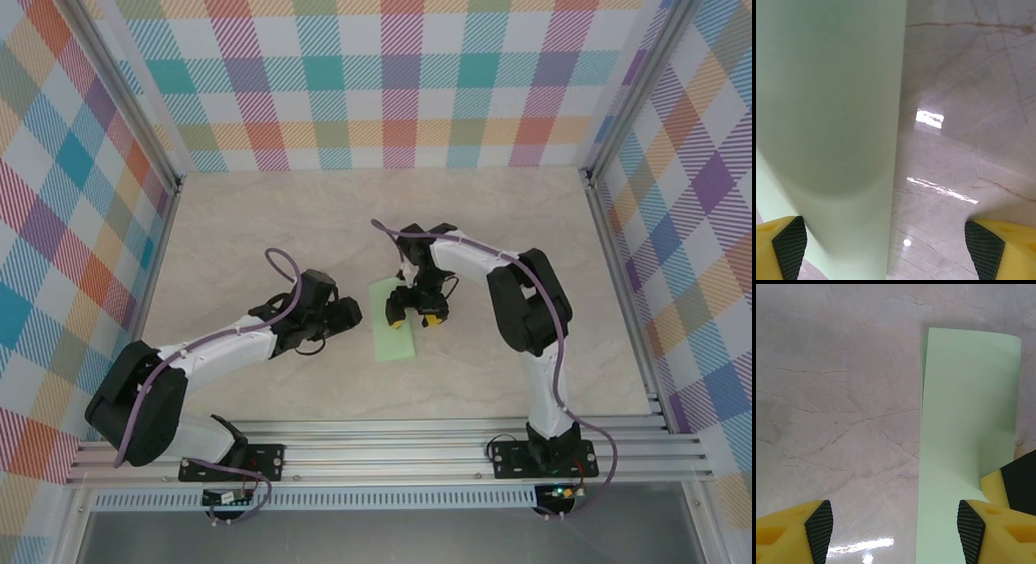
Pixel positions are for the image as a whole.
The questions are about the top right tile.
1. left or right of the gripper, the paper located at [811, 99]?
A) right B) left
B) left
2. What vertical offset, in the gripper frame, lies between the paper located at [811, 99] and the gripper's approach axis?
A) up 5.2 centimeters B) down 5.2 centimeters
A) up 5.2 centimeters
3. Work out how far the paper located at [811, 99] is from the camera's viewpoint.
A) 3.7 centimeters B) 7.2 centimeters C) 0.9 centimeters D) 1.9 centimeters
B) 7.2 centimeters
